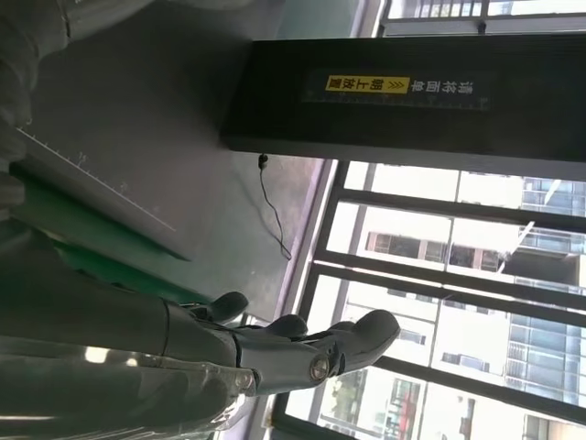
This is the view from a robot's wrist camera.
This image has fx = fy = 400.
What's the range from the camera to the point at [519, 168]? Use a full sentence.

From the lens, the point at [519, 168] is about 37.0 cm away.

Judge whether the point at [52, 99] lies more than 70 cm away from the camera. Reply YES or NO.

NO

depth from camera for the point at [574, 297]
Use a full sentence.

From the lens, the point at [574, 297] is about 231.0 cm away.

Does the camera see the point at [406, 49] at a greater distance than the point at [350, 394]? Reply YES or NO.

NO

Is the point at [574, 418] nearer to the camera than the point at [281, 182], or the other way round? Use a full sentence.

The point at [281, 182] and the point at [574, 418] differ in depth, and the closer of them is the point at [281, 182].

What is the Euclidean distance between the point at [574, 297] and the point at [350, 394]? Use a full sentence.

The point at [574, 297] and the point at [350, 394] sit about 147.8 cm from each other.

